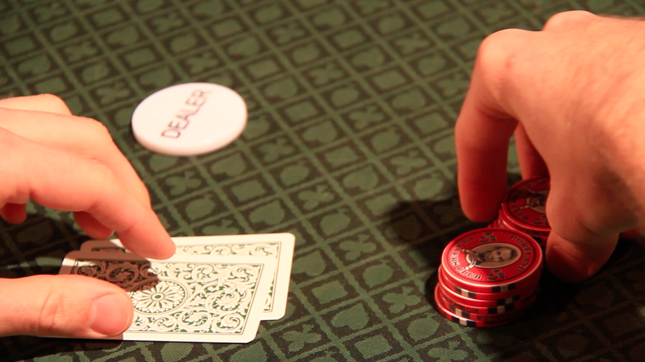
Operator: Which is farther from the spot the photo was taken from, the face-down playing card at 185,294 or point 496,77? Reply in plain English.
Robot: Out of the face-down playing card at 185,294 and point 496,77, the one further from the camera is the face-down playing card at 185,294.
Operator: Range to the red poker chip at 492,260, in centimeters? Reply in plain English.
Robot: The red poker chip at 492,260 lies at roughly 38.1 cm from the camera.
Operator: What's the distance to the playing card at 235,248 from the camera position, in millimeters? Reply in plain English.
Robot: Along the camera's viewing axis, the playing card at 235,248 is 423 mm out.
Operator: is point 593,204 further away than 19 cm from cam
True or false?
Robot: true
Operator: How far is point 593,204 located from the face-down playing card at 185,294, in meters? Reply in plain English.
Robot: The direct distance between point 593,204 and the face-down playing card at 185,294 works out to 0.170 m.
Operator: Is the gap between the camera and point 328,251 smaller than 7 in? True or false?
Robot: false
